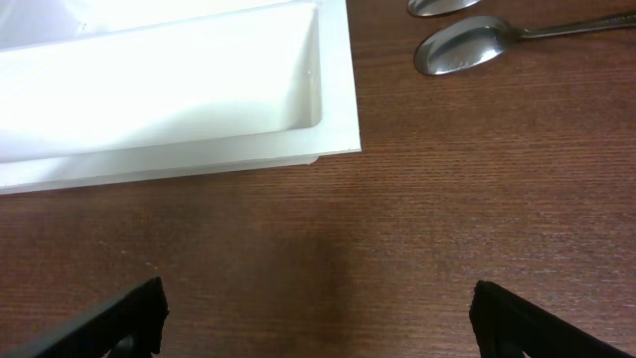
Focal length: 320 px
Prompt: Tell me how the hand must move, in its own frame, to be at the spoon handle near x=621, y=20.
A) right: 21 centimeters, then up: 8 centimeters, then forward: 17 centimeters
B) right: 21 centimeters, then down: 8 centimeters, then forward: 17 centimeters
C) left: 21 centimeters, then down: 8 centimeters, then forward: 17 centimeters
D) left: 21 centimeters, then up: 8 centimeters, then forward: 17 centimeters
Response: A)

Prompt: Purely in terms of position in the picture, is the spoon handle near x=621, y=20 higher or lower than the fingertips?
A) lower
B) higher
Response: B)

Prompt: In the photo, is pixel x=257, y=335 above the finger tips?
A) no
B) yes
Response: A)

